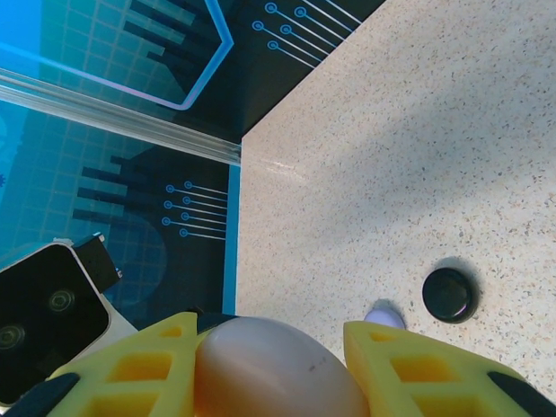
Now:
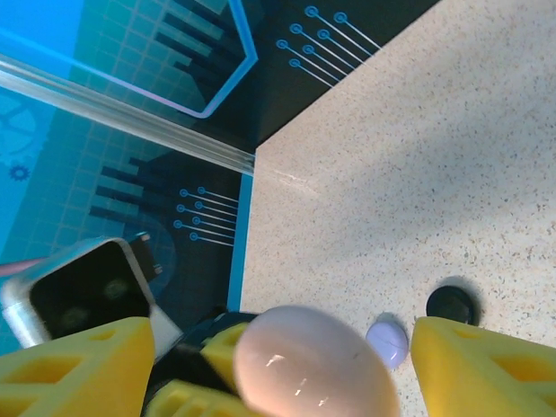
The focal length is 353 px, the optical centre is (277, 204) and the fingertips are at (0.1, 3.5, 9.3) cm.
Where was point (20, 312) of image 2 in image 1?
out of view
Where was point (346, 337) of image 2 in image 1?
[304, 349]
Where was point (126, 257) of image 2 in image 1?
[77, 262]
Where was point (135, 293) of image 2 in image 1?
[90, 302]
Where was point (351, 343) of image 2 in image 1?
[309, 355]
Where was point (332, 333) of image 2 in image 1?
[291, 347]
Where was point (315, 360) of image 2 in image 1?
[269, 380]
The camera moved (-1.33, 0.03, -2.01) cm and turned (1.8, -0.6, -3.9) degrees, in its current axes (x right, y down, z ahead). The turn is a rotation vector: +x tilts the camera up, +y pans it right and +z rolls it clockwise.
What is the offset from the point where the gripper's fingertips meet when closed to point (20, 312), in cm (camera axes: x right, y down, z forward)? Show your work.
In image 1: out of view, so can't triangulate
Depth by eye ~ 12.2 cm
Right of the camera = (x - centre x) * depth / focal length = (20 - 277) * 12.2 / 353 = -8.9 cm
Down from the camera = (y - centre y) * depth / focal length = (312 - 204) * 12.2 / 353 = 3.7 cm
From the fingertips = (right, down, depth) - fingertips = (-8.9, 3.7, 12.2) - (0.1, 3.5, 9.3) = (-9.0, 0.2, 2.9) cm
Between the fingers? no
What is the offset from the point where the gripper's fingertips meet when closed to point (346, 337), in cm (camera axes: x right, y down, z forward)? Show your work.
In image 1: (304, 349)
Lens distortion: small
With the camera's turn undone = (304, 349) rotated by (-1.8, 0.6, 3.9) degrees = (298, 364)
Shift in x = 298 - 346 = -48 px
Pixels from centre = 298 - 277 = 21 px
Depth = (focal length * move right - pixels from centre * move ahead) / shift = (353 * (-1.33) - 21 * (-2.01)) / (-48) = (-469.49 - (-42.21)) / (-48) = -427.28 / (-48) = 8.9 cm
Right of the camera = (x - centre x) * depth / focal length = (346 - 277) * 8.9 / 353 = 1.7 cm
Down from the camera = (y - centre y) * depth / focal length = (337 - 204) * 8.9 / 353 = 3.4 cm
From the fingertips = (right, down, depth) - fingertips = (1.7, 3.4, 8.9) - (0.1, 3.5, 9.3) = (1.6, -0.1, -0.4) cm
Between the fingers? yes
